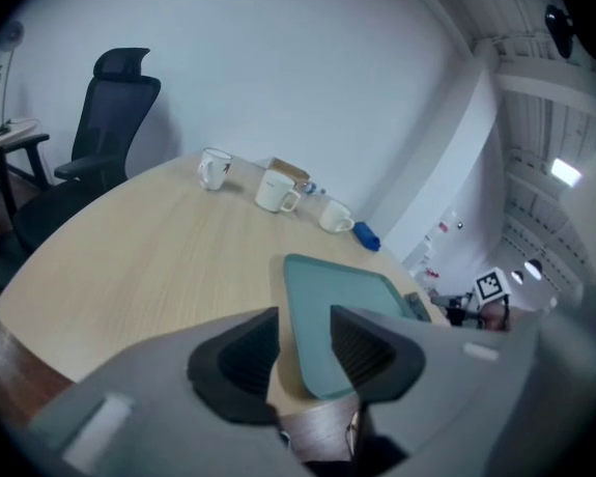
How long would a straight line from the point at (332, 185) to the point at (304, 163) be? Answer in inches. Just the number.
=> 10.1
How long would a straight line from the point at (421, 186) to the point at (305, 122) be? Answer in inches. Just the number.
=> 35.3
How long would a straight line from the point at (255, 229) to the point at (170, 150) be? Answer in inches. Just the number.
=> 34.7
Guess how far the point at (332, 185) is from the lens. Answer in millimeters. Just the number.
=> 1039
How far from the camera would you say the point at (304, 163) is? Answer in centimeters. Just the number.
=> 90.9
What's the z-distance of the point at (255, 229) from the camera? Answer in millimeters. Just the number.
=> 336
